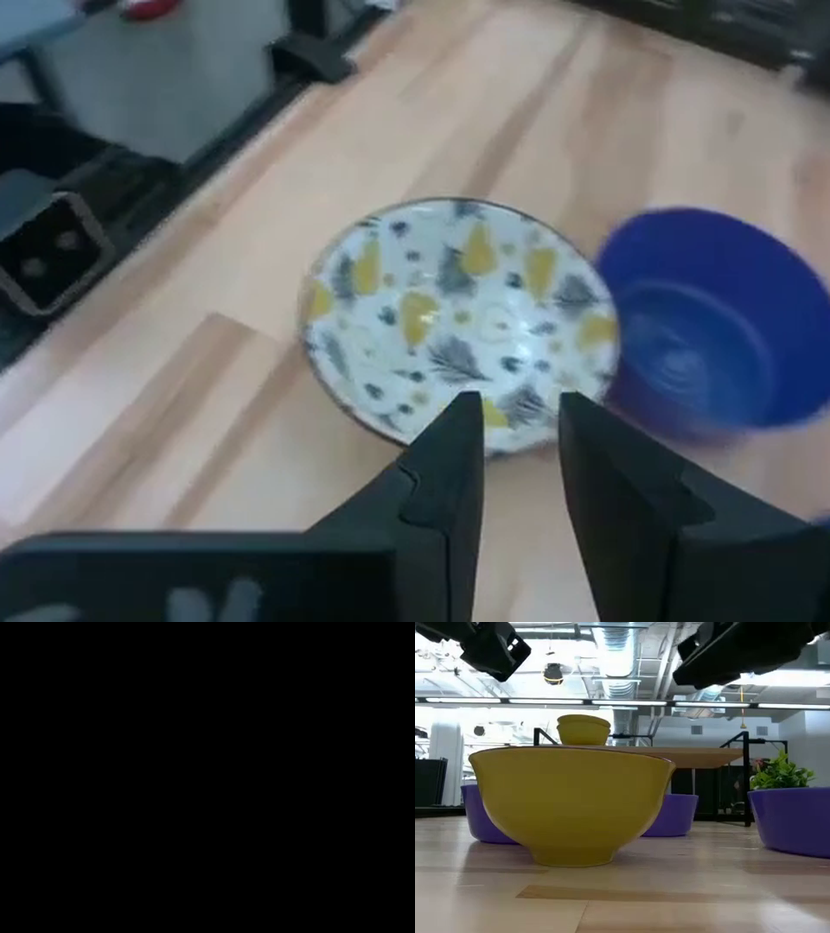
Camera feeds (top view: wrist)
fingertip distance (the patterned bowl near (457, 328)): 15.3 cm
